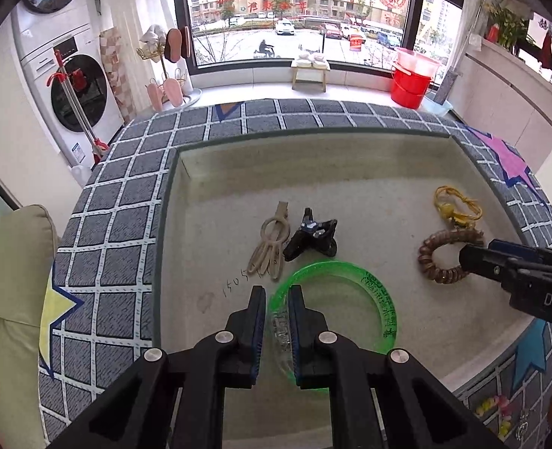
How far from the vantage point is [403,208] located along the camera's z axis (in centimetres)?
17.3

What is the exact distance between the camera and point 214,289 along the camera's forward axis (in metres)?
0.138

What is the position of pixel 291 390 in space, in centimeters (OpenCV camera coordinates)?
(0.9, 9.0, 10.3)

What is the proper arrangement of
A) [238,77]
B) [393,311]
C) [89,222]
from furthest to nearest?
[238,77]
[89,222]
[393,311]

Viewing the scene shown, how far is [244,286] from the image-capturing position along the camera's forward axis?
0.456 ft

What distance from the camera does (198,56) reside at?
142.4 centimetres

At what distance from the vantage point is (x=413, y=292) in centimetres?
13.2

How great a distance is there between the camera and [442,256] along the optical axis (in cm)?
14.7

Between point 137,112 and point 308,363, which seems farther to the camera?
point 137,112

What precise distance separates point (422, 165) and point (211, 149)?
20.5cm

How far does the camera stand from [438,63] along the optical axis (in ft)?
3.583

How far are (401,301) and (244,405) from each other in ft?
0.376

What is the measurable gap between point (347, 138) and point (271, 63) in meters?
1.749

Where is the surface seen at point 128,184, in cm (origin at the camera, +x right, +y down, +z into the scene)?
(-14.8, -4.1, 19.7)

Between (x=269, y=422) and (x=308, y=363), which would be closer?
(x=308, y=363)

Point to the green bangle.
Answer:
[381,299]

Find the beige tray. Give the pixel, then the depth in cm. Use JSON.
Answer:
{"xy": [208, 239], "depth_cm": 15.9}

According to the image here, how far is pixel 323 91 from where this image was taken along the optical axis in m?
1.494

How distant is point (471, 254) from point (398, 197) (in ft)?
0.271
